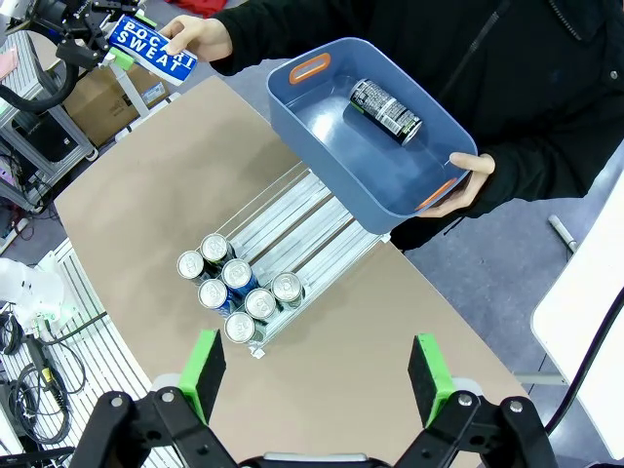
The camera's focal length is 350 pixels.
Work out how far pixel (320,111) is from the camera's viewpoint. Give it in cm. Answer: 55.6 cm
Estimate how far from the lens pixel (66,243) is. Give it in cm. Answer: 90.4 cm
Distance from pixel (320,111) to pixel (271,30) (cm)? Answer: 16.4 cm
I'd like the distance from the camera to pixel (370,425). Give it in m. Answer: 0.636 m
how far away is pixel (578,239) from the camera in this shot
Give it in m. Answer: 1.720 m
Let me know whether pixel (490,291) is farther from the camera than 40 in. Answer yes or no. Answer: Yes
